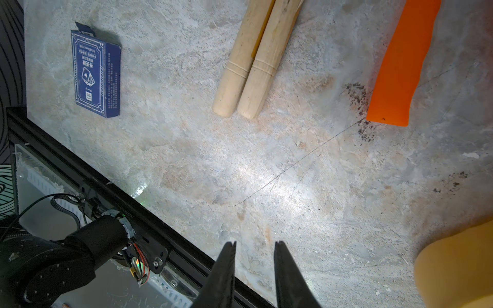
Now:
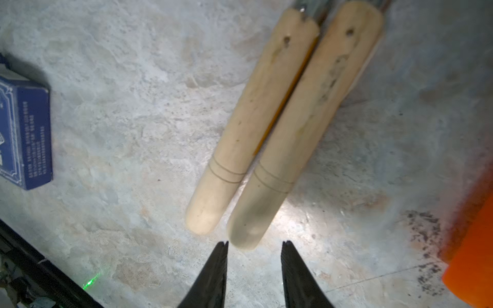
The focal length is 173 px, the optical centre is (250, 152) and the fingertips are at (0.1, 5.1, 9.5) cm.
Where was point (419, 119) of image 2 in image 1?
[344, 23]
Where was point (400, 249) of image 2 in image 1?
[345, 112]
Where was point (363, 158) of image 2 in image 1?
[316, 54]
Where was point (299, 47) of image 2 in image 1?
out of view
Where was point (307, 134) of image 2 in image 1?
[278, 32]
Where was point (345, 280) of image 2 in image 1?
[315, 144]
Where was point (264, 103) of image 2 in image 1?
[255, 19]
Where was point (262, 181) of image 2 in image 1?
[256, 67]
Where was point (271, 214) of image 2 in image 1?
[263, 89]
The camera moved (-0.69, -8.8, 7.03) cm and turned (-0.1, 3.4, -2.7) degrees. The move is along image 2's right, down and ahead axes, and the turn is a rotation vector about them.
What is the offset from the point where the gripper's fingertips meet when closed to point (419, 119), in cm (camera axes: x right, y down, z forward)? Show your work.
In image 1: (344, 23)
Lens distortion: small, but non-square pixels can throw off triangulation
Depth by eye ~ 8.8 cm
Right of the camera ~ 8.6 cm
Down from the camera ~ -1.5 cm
From the fingertips = (right, down, depth) - fingertips = (8.6, -1.5, 8.8) - (0.1, 5.1, 9.5) = (8.5, -6.6, -0.7) cm
Between the fingers? no
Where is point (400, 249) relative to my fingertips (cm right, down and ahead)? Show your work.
In image 1: (345, 112)
Lens distortion: small, but non-square pixels can throw off triangulation
Depth by eye ~ 10.6 cm
Right of the camera ~ 9.1 cm
Down from the camera ~ 5.6 cm
From the fingertips = (right, down, depth) - fingertips = (9.1, 5.6, 10.6) - (0.1, 5.1, 9.5) = (9.0, 0.5, 1.1) cm
Between the fingers? no
